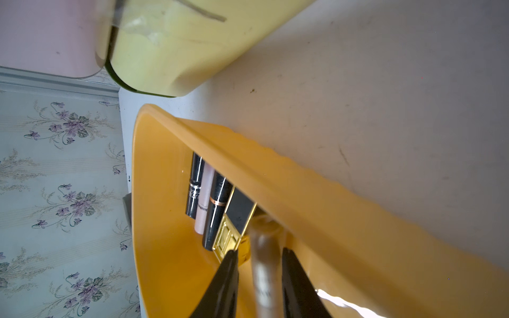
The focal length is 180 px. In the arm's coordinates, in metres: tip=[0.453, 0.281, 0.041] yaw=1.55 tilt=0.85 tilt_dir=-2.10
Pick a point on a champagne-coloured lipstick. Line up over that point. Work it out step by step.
Champagne-coloured lipstick: at (264, 275)
Going straight down, the gripper lands at: (272, 249)
Gap right in the picture ≈ -0.005 m
Gap up in the picture ≈ -0.017 m
Picture right, in the arm's axes = (cos(yaw), sin(yaw)) = (cos(1.55), sin(1.55)) = (0.021, 1.000)
Picture up, in the arm's axes = (-sin(yaw), cos(yaw)) = (-1.000, 0.021)
Move = gap right × picture right + gap up × picture up = -0.005 × (0.021, 1.000) + (-0.017) × (-1.000, 0.021) = (0.017, -0.005) m
Goal = tip + move = (0.453, 0.281) + (0.017, -0.005) = (0.470, 0.276) m
Length of the move = √(0.017² + (-0.005)²) = 0.018 m
Lined up to begin with (within 0.02 m)? 0.018 < 0.02, so yes
